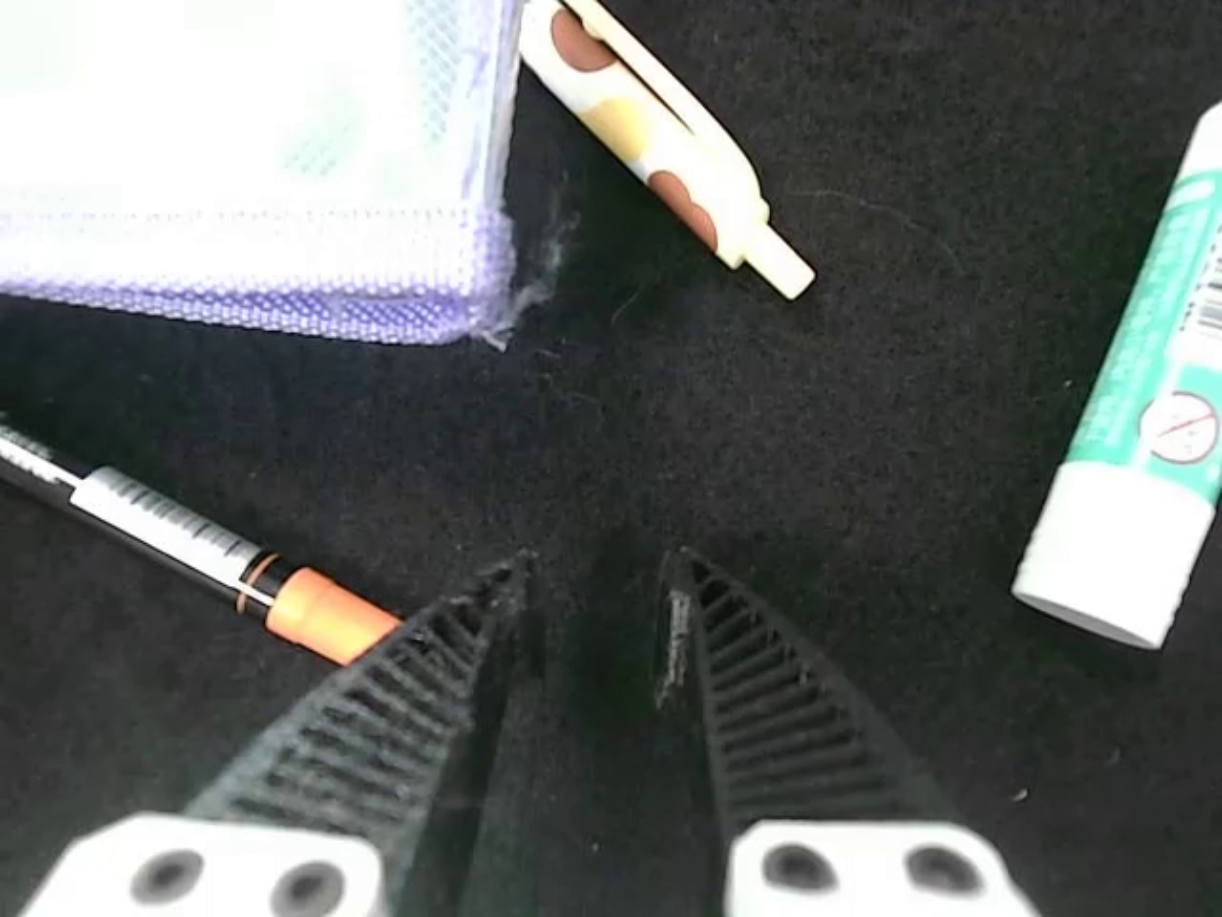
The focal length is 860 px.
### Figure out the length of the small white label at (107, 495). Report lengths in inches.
close to 1.2 in

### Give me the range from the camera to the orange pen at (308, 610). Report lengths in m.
0.132 m.

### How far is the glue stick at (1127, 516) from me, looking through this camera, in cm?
Looks like 12.7 cm.

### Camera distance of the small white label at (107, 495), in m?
Depth: 0.136 m.

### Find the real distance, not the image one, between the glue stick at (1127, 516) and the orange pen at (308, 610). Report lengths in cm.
I'd say 12.3 cm.

